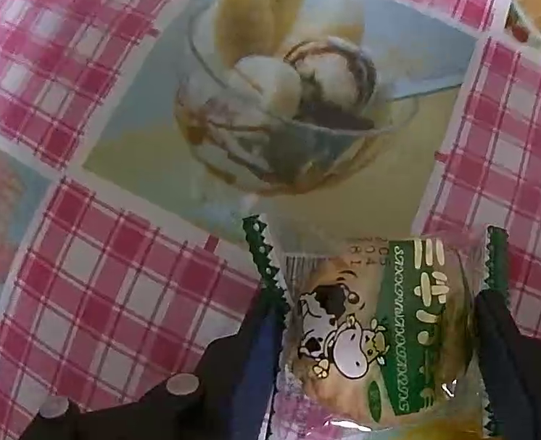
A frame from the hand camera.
**Which sits closer to the camera, the tablecloth at 101,290 or the round cow-print biscuit packet at 376,332, in this frame?
(a) the round cow-print biscuit packet
(b) the tablecloth**
a

**I need to know: is the point at 130,96 over 70 millimeters from the camera?
(a) Yes
(b) No**
a

**Please report the distance between the lens and the point at 444,65.
(a) 155 millimeters
(b) 234 millimeters
(c) 102 millimeters**
a

**Tell me how far into the scene the point at 484,356 sits, measured from the camera.
(a) 97 millimeters
(b) 53 millimeters
(c) 29 millimeters
(d) 177 millimeters**
a

**How far are the tablecloth at 101,290 and the round cow-print biscuit packet at 376,332 from each other?
(a) 90 millimeters
(b) 20 millimeters
(c) 43 millimeters
(d) 10 millimeters**
a

